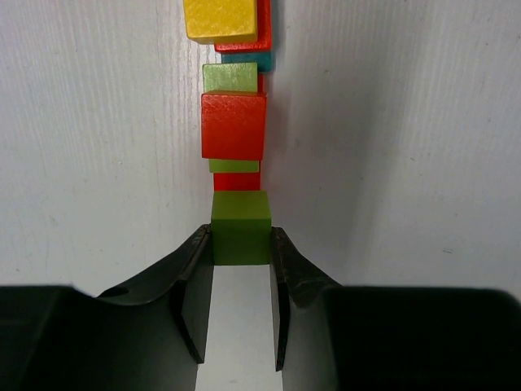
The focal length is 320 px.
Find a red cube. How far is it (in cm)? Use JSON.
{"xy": [232, 116], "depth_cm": 12.1}
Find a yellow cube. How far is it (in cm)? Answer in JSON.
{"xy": [214, 20], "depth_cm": 10.9}
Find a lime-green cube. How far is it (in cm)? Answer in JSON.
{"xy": [241, 215], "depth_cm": 13.6}
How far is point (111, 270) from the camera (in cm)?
22.4
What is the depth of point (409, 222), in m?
0.20
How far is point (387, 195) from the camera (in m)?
0.19
